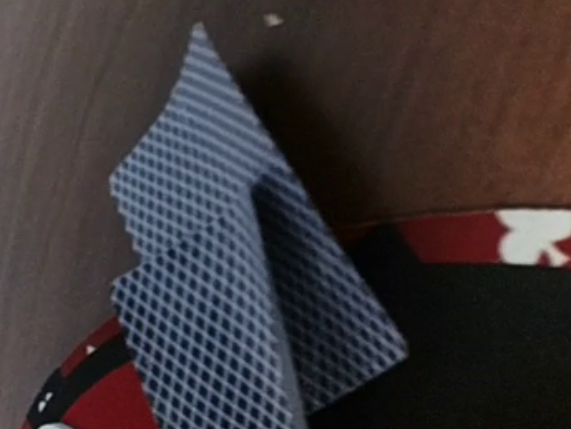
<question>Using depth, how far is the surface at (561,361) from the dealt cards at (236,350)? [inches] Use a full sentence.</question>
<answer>The actual distance between the surface at (561,361) and the dealt cards at (236,350) is close to 2.6 inches.</answer>
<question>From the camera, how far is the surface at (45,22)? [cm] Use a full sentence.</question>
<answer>In this image, the depth of the surface at (45,22) is roughly 18.9 centimeters.</answer>
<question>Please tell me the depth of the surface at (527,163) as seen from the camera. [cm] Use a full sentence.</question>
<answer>In camera coordinates, the surface at (527,163) has a depth of 9.5 centimeters.</answer>
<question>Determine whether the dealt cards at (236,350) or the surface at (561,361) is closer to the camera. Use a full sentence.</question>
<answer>Between the dealt cards at (236,350) and the surface at (561,361), the one more in the foreground is the surface at (561,361).</answer>
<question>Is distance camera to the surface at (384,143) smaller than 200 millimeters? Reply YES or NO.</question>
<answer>YES</answer>
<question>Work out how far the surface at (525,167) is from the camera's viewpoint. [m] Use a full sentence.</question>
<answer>Relative to the camera, the surface at (525,167) sits at a depth of 0.096 meters.</answer>
